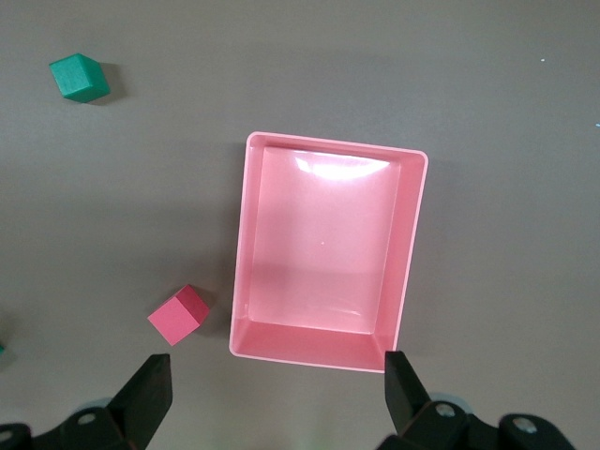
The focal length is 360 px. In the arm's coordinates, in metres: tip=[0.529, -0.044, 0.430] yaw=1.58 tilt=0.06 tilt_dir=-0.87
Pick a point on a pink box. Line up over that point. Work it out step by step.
Pink box: pixel (184, 311)
Where the gripper would land: (304, 222)
Error right in the image ≈ -0.186 m
Error up in the image ≈ -0.129 m
Image right, in the arm's axes = (cos(yaw), sin(yaw)) = (cos(1.58), sin(1.58)) = (-0.009, 1.000)
Image up, in the arm's axes = (-sin(yaw), cos(yaw)) = (-1.000, -0.009)
Move = error right × image right + error up × image up = -0.186 × (-0.009, 1.000) + (-0.129) × (-1.000, -0.009) = (0.131, -0.185) m
New position = tip + move = (0.529, -0.044) + (0.131, -0.185) = (0.660, -0.229) m
Length of the move = √(0.131² + (-0.185)²) = 0.227 m
Lined up to begin with (within 0.02 m)? 0.227 ≥ 0.02, so no
